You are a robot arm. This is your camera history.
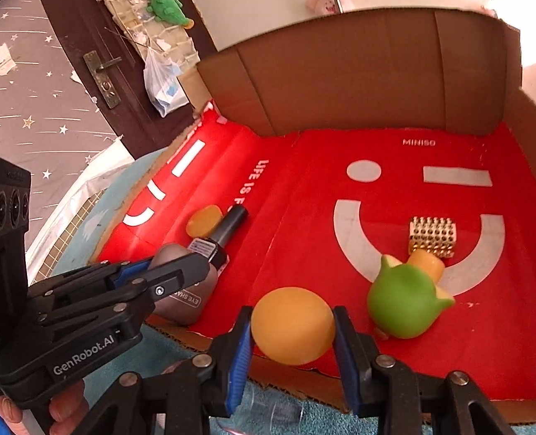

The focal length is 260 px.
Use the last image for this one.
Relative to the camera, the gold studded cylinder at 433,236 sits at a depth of 5 inches.
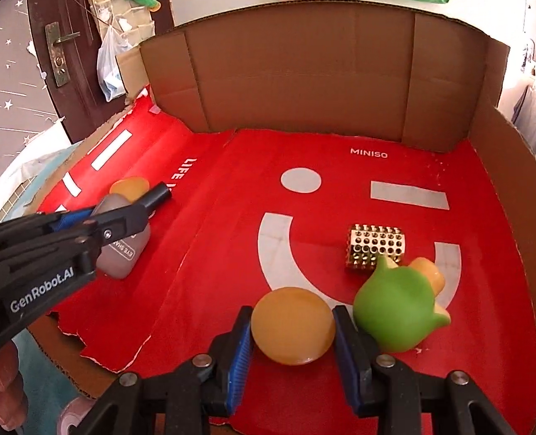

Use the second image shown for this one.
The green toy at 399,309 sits 3 inches from the camera.
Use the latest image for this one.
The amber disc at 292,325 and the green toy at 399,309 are 2 inches apart.
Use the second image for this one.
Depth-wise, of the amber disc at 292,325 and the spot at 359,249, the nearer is the amber disc at 292,325.
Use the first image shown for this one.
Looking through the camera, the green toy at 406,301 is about 4 inches away.
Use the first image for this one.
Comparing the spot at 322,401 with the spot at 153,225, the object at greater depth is the spot at 153,225.
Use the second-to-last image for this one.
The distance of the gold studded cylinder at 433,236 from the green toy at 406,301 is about 2 inches.
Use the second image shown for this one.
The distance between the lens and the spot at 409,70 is 7 inches.
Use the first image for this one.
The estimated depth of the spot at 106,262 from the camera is 7 inches.
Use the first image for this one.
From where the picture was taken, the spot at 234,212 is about 9 inches away.
